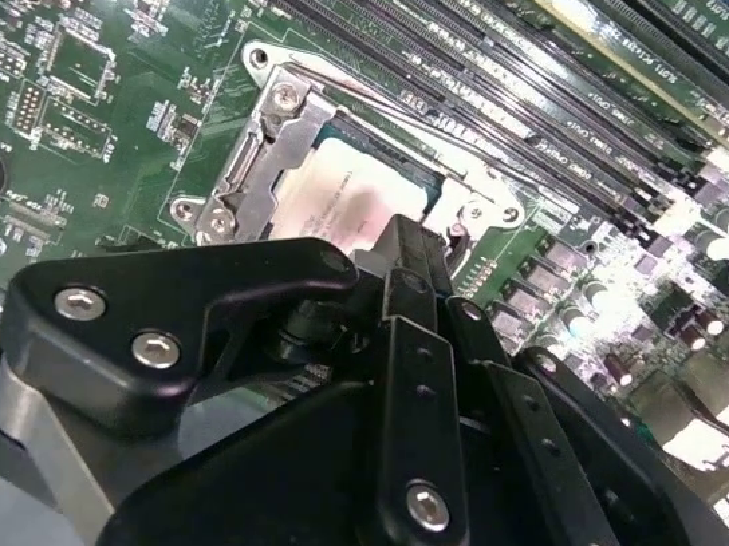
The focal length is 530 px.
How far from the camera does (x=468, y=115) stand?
6.52 inches

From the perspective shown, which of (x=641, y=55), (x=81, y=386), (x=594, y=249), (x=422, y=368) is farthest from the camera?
(x=594, y=249)

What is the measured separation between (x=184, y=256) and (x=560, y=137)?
0.418ft

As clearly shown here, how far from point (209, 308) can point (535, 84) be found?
0.13m

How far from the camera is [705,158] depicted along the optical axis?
15.6 cm

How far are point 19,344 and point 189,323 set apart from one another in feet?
0.07

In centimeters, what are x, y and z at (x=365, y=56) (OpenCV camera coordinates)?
(0.0, -6.5, 15.8)

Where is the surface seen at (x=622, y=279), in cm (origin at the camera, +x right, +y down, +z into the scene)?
(9.5, 0.2, 19.3)

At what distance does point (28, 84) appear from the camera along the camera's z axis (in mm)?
164

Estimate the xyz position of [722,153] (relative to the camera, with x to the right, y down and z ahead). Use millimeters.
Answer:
(103, -35, 150)

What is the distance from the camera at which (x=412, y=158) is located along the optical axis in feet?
0.56

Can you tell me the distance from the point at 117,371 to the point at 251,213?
0.11 meters

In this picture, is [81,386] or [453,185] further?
[453,185]

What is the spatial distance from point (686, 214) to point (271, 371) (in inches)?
5.41

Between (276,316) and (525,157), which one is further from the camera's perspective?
(525,157)

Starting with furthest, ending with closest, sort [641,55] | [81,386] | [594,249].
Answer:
[594,249], [641,55], [81,386]

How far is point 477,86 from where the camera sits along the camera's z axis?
6.36 inches

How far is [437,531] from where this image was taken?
6.2cm

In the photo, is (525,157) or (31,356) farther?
(525,157)

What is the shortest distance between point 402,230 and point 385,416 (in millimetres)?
85

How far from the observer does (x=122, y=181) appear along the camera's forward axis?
0.18 metres

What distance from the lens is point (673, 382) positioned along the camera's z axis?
204mm

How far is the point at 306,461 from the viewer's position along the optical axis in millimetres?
72
